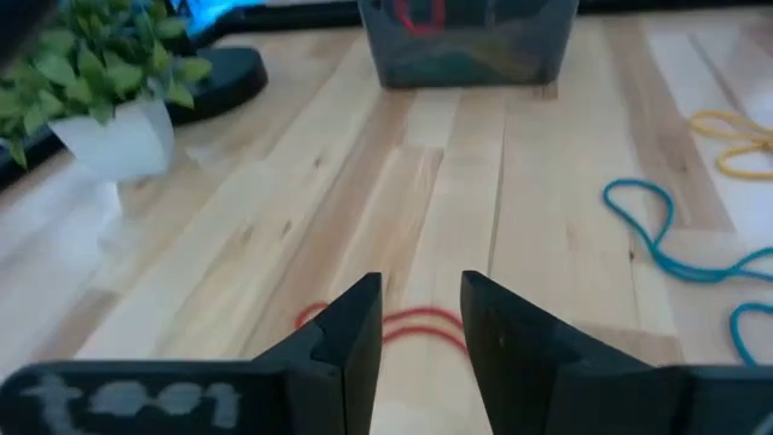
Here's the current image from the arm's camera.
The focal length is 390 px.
Q: would 220 mm of forward travel leave the gripper short of the dark bin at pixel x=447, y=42
Write 1 for yes and 0 for no.
A: 1
Q: How far laterally do the gripper fingers have to travel to be aligned with the dark bin?
A: 42 mm to the right, more or less.
Q: How much up or down, in end-effector terms, separates the jaws' aim from the dark bin?
A: It's 87 mm up.
